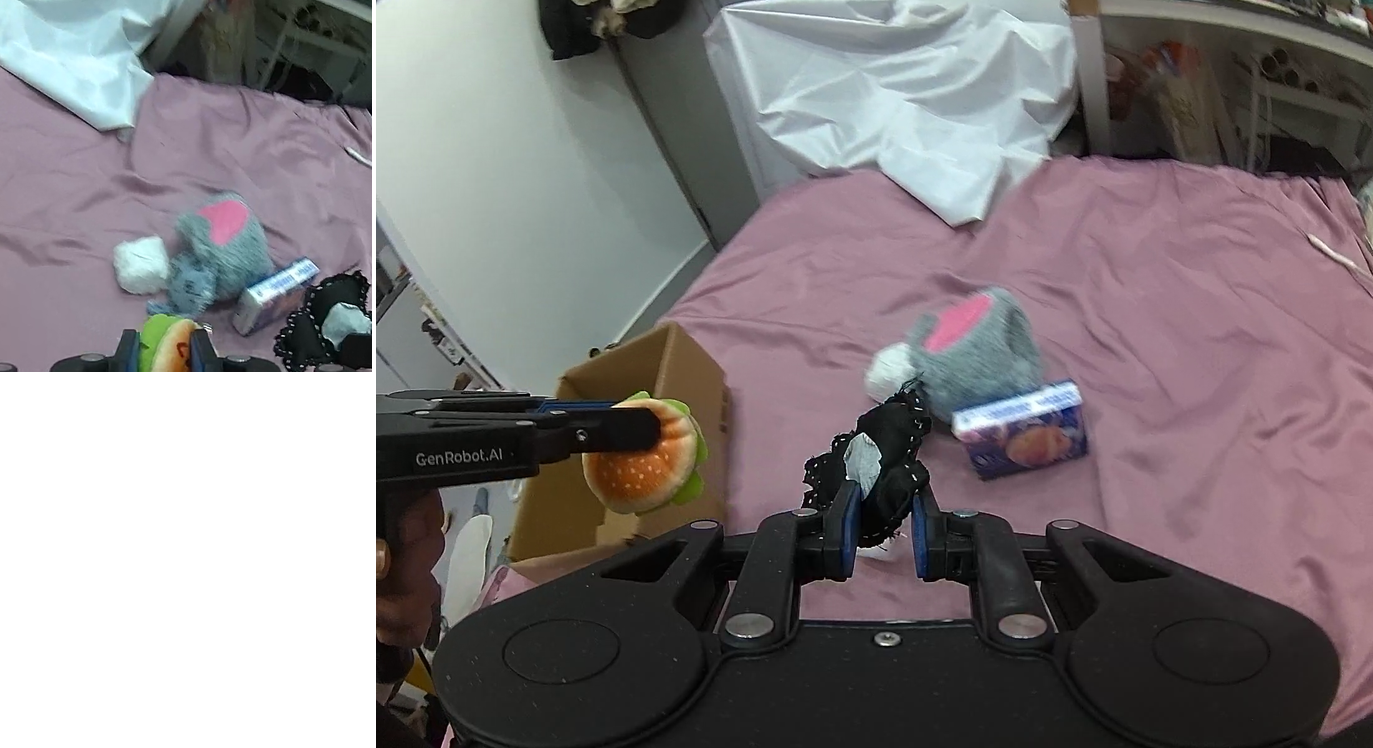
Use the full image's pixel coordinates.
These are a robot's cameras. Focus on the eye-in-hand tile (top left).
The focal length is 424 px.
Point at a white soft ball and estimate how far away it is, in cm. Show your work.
Location: (140, 263)
Edge pixels: (138, 239), (146, 295)
Span in pixels = √((146 − 138)² + (295 − 239)²) = 57 px
Real span ≈ 4.7 cm
Depth = focal length × real span ÷ span in pixels = 424 × 4.7 ÷ 57 = 35.0 cm
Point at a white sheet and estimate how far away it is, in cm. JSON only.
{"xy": [12, 13], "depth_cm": 58.1}
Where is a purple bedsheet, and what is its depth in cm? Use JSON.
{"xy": [1, 178], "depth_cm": 40.8}
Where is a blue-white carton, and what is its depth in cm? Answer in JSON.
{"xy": [276, 294], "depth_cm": 32.2}
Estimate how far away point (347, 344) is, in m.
0.205
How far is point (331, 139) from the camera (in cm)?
65.6
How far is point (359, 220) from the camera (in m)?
0.520
